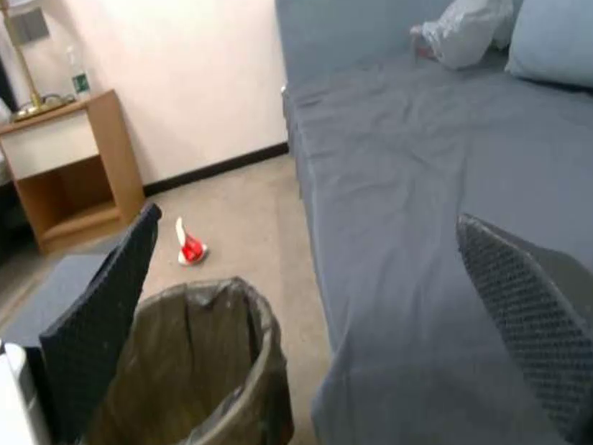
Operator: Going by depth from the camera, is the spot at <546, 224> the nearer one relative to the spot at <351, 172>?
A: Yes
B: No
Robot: A
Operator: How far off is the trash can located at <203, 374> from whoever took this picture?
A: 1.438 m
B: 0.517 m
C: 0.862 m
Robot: B
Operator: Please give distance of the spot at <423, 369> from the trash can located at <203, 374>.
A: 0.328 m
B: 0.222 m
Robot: A
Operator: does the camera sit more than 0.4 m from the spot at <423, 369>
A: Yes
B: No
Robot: B
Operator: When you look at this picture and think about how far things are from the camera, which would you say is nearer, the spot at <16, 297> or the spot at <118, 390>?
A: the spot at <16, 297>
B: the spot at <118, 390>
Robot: B
